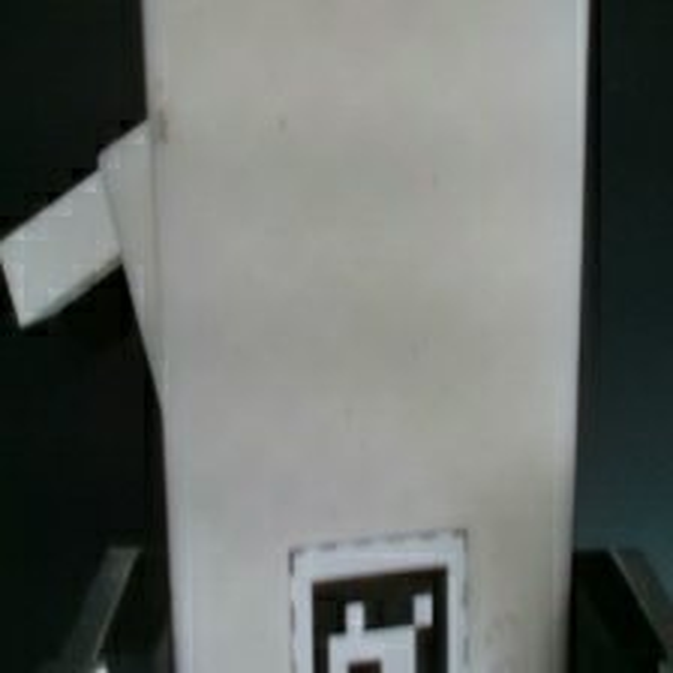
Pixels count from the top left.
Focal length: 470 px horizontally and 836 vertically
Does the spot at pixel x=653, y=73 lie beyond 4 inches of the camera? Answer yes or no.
yes
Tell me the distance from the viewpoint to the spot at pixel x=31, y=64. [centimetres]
21 centimetres
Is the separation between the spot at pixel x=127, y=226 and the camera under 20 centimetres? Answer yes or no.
yes
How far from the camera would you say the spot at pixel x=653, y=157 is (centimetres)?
24 centimetres
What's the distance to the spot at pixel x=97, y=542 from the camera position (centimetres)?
23 centimetres
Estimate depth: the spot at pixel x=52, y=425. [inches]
9 inches
